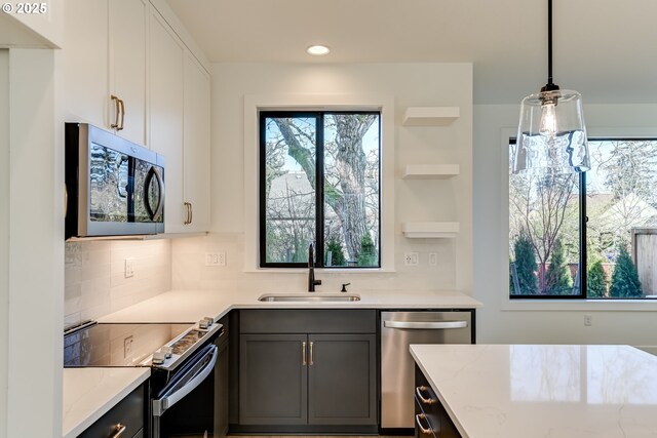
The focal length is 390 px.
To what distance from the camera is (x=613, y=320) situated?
381 centimetres

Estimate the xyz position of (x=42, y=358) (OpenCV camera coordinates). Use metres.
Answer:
(-0.60, 0.29, 0.82)

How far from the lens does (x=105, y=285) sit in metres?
2.10

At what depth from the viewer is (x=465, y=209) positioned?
2.99 m

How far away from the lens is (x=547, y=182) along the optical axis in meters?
3.91

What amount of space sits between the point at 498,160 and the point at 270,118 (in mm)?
2253

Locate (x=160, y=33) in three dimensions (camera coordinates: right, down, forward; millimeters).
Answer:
(-901, -998, 2111)

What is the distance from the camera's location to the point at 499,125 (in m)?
3.86

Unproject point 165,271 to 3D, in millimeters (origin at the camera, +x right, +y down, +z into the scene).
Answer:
(-1197, 385, 2893)

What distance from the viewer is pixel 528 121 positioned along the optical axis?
59.6 inches

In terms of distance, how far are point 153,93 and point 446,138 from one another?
205cm

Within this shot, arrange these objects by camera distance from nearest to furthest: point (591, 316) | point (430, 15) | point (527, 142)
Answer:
point (527, 142) → point (430, 15) → point (591, 316)

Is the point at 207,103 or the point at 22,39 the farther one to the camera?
the point at 207,103

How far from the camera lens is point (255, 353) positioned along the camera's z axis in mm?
2498

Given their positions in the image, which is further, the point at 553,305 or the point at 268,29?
the point at 553,305

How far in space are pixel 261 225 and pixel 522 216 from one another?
2.57m

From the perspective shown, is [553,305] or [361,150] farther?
[553,305]

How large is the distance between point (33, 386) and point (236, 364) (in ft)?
5.78

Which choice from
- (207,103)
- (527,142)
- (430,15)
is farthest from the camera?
(207,103)

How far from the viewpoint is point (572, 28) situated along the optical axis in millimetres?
2400

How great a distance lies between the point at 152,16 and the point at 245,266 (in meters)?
1.73

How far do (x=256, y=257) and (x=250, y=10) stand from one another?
66.2 inches

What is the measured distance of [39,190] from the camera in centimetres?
82
